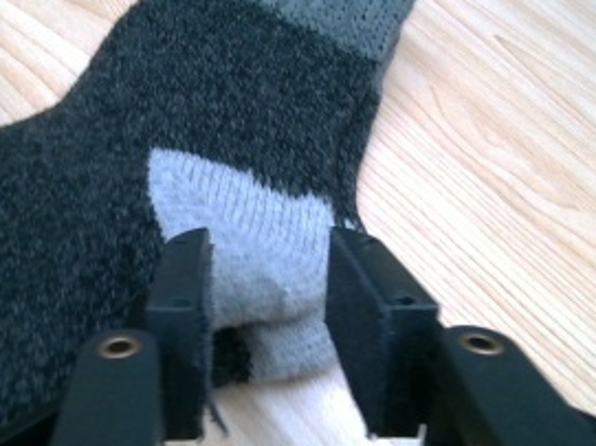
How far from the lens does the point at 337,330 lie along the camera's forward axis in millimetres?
93

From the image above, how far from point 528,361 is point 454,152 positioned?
0.486 ft

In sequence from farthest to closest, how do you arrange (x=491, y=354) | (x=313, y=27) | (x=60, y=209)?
1. (x=313, y=27)
2. (x=60, y=209)
3. (x=491, y=354)

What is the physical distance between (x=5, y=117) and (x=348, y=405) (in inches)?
5.87

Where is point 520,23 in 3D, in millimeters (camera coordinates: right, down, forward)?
(115, -105, 270)

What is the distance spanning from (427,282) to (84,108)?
0.126 metres

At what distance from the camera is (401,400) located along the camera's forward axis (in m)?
0.076

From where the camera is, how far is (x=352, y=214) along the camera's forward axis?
168 mm

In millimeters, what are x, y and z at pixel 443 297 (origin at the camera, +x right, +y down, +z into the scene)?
(47, 25, 167)

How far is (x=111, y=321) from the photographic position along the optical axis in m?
0.094

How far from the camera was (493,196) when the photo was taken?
19.8 centimetres

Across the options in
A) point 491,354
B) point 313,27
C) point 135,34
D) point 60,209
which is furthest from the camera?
point 313,27

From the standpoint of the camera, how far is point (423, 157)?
0.200 m

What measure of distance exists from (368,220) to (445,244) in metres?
0.029

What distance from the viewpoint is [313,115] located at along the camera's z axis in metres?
0.172

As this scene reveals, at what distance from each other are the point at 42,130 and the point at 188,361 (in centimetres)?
9.6

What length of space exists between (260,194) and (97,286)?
60mm

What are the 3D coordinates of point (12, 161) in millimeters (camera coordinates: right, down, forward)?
(-80, -17, 124)

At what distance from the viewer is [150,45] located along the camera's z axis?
0.162 m

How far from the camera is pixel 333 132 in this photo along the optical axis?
17.6 cm

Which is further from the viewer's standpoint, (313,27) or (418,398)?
(313,27)

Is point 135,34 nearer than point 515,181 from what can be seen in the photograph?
Yes
